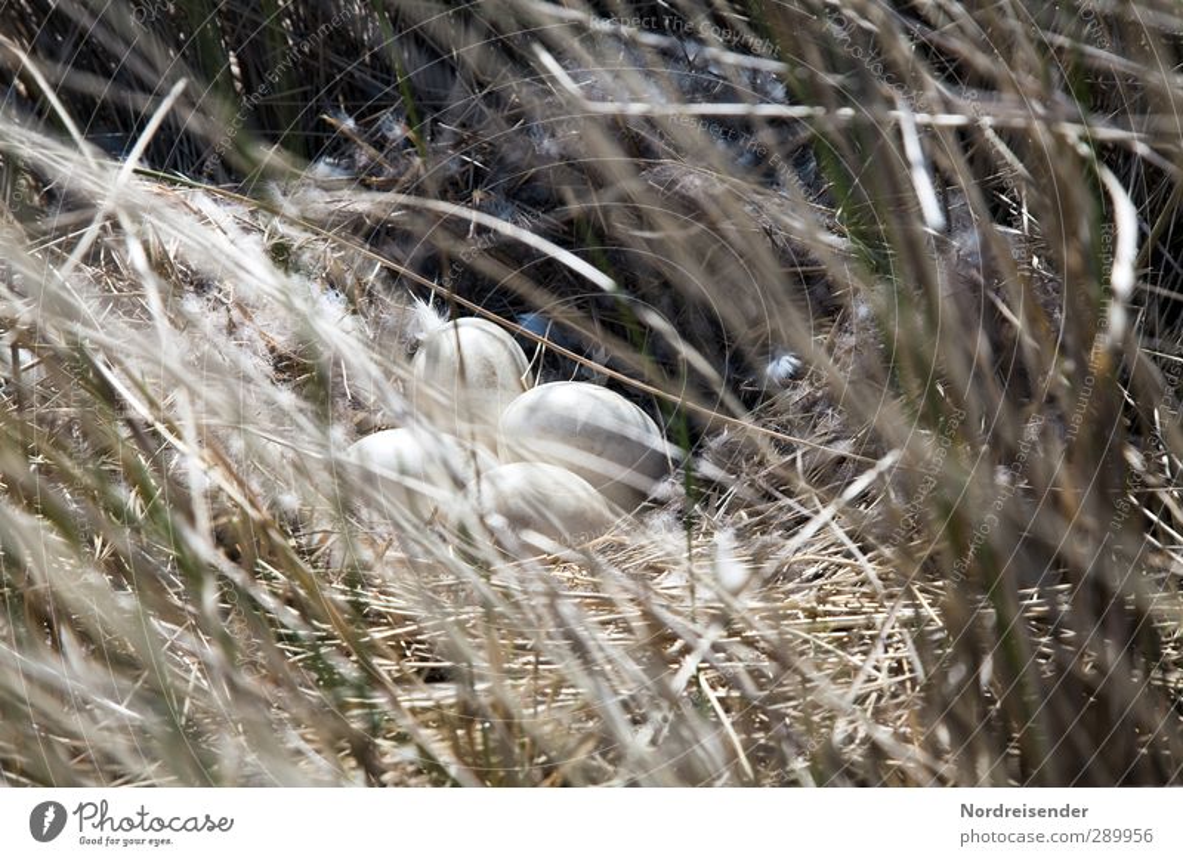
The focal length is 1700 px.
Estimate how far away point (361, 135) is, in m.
0.912
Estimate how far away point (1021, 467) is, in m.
0.607
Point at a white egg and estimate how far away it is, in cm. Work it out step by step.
Position in the image: (589, 439)
Endpoints: (506, 408), (669, 470)
Span in pixels = sqrt((669 - 506)**2 + (470 - 408)**2) = 174 px
Physical span ~ 8.2 cm
Distance from the camera = focal length * physical span / span in pixels = 1700 * 8.2 / 174 = 80.1 cm
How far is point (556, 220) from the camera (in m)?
0.885
